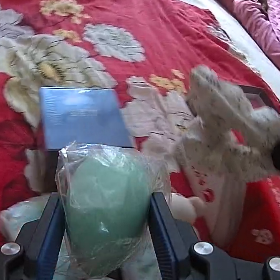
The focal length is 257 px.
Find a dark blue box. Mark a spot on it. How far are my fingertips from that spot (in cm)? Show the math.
Where the fingertips would meet: at (107, 200), depth ≈ 13.1 cm
Dark blue box: at (81, 119), depth ≈ 22.0 cm
Forward = object depth - fingertip depth = 22.0 - 13.1 = 8.9 cm
Right of the fingertips ≈ -2.3 cm
Down from the fingertips ≈ -4.7 cm
Straight-line distance = √(forward² + right² + down²) = √(8.9² + (-2.3)² + (-4.7)²) = 10.3 cm
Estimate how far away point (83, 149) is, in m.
0.119
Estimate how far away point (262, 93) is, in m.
0.476
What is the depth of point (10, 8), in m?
0.384
